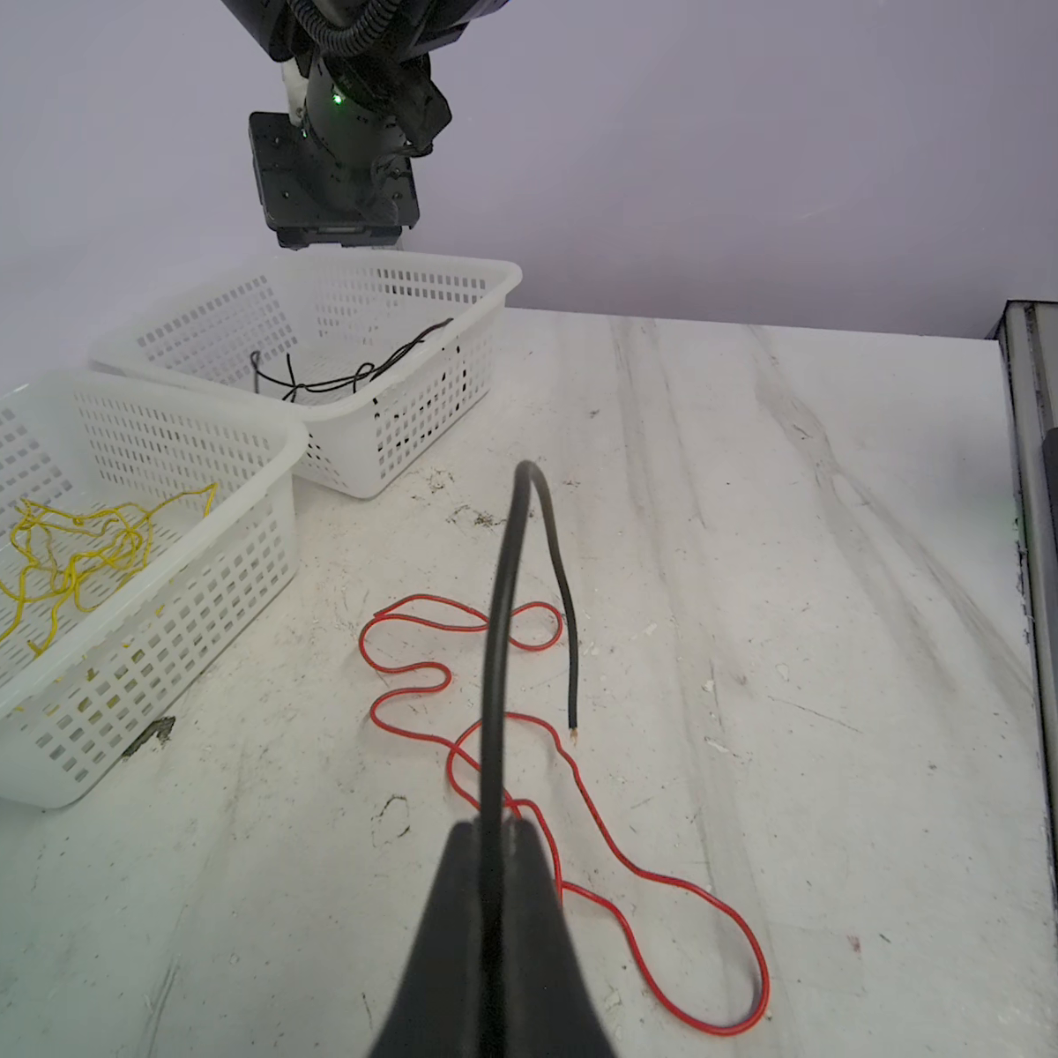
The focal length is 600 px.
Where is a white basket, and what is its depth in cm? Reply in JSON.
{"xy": [319, 306], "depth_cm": 70.0}
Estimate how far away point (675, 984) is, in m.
0.232
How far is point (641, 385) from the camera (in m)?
0.557
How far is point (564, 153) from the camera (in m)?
0.672
